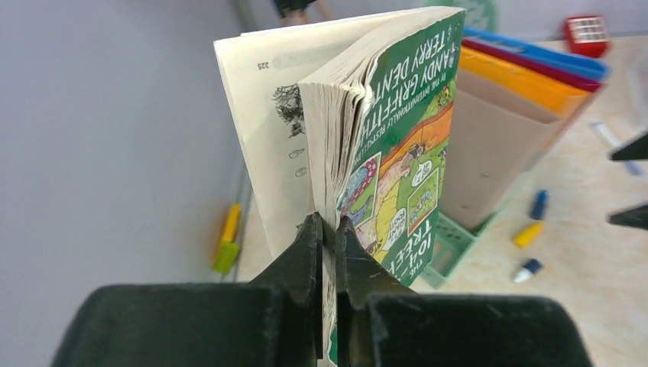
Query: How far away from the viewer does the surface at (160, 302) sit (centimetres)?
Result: roughly 3.3 centimetres
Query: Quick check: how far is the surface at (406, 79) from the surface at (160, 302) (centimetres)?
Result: roughly 14.0 centimetres
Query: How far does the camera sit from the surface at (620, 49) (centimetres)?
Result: roughly 72.0 centimetres
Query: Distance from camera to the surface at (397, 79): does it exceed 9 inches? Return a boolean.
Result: false
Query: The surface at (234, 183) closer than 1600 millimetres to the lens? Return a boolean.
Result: true
